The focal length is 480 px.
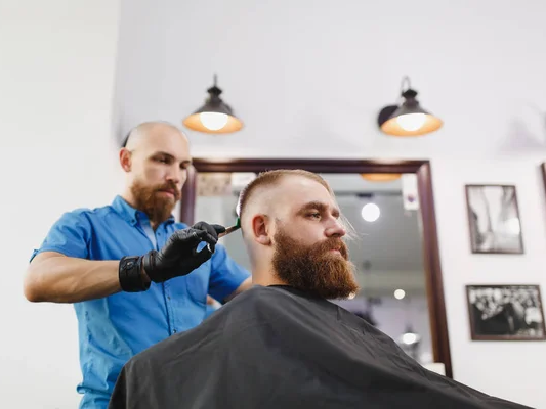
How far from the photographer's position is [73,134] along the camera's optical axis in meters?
2.39

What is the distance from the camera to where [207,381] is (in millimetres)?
1068

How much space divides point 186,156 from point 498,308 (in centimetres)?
182

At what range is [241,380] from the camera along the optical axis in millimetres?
1058

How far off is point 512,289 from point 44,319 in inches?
92.7

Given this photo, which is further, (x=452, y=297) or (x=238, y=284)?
(x=452, y=297)

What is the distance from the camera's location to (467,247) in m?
2.64

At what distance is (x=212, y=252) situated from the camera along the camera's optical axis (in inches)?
57.7

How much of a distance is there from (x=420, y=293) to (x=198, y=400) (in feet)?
6.45

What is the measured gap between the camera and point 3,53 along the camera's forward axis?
249 centimetres

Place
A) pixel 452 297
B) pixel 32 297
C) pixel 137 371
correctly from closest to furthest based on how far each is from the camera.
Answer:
pixel 137 371
pixel 32 297
pixel 452 297

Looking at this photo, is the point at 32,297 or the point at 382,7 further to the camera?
the point at 382,7

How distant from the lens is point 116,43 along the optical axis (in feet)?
8.50

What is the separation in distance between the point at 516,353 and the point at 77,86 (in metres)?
2.66

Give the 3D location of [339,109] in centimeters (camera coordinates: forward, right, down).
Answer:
(284, 39, -56)

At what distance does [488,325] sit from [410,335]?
52cm

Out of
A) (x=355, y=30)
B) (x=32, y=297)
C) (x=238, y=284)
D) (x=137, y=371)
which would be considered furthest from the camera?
(x=355, y=30)

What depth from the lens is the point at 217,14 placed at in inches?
118

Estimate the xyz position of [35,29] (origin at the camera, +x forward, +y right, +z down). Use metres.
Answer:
(2.55, -1.25, -0.93)

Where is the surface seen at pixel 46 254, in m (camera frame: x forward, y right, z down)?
(1.50, -0.70, 0.15)

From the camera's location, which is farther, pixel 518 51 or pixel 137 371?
pixel 518 51

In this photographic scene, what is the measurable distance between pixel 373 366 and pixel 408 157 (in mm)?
1925

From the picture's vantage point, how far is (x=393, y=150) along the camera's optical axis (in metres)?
2.79
